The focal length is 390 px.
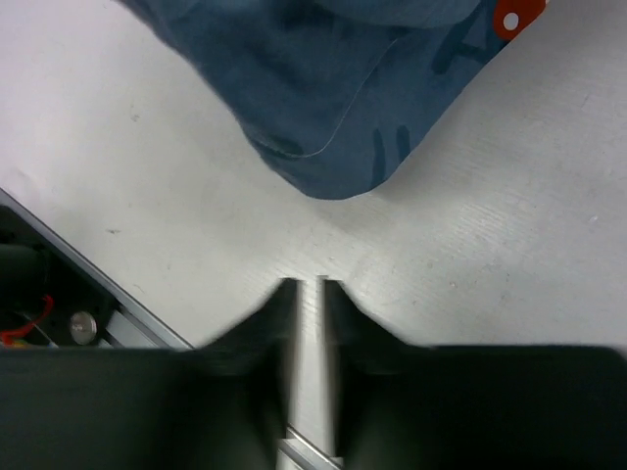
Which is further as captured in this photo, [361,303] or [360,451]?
[361,303]

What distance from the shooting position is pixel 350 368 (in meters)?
0.07

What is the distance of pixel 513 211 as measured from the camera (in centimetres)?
22.6

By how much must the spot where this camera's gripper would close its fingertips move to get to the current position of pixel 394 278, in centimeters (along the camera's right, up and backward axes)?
(5.6, -0.5, -10.0)

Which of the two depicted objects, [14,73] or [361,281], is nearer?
[361,281]

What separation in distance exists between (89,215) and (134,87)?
0.418ft

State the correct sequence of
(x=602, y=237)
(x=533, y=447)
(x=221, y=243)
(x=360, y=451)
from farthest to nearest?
(x=221, y=243) > (x=602, y=237) > (x=360, y=451) > (x=533, y=447)

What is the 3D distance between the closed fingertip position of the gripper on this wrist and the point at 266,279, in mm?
138

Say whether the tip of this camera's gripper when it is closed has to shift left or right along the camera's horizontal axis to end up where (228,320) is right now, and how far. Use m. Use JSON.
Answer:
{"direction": "left", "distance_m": 0.063}

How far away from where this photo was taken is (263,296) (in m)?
0.28

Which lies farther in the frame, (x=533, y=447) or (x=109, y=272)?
(x=109, y=272)

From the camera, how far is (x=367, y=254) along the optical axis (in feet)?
0.84

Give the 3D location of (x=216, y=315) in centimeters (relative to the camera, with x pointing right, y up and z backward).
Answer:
(-7.7, -5.8, -29.7)

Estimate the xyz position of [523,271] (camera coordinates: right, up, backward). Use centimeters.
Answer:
(12.5, -1.7, -22.3)

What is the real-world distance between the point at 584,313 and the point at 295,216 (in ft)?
0.62

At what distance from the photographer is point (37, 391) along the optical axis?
1.11 inches

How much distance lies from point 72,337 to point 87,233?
0.10 m

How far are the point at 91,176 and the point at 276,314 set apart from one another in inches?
13.21

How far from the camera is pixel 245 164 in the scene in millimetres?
294

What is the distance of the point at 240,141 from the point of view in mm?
297

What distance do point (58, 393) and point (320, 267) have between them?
0.791 ft

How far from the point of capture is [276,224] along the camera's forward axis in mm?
282

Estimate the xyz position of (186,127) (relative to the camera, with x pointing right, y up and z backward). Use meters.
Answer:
(-0.108, 0.098, -0.316)

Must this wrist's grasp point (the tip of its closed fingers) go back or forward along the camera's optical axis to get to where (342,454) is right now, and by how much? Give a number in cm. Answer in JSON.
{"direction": "back", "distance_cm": 6.5}

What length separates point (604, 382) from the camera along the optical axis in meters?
0.03

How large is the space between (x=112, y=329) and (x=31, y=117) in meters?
0.25

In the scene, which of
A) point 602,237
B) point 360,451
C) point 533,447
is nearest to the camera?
point 533,447
